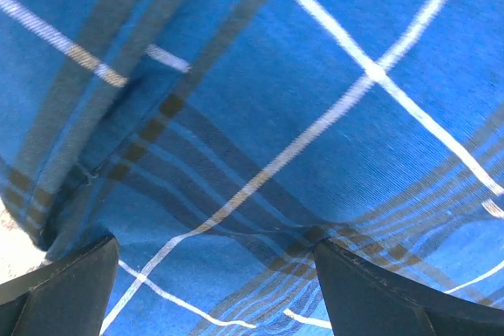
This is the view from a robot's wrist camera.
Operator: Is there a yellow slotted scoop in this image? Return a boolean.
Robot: False
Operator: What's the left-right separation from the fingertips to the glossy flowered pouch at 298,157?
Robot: No glossy flowered pouch visible
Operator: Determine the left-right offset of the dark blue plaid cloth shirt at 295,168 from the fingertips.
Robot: Right 2.8 cm
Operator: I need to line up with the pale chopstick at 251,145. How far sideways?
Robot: Not in the image
